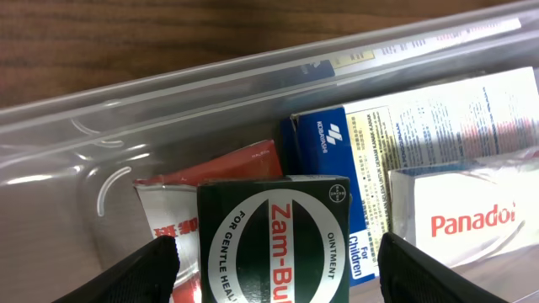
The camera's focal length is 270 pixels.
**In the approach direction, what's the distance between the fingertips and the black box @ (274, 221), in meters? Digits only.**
0.017

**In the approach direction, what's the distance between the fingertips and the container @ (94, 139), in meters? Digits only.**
0.070

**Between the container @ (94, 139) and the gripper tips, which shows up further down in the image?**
the gripper tips

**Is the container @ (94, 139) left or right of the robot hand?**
left

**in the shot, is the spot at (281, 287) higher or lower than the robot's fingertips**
lower

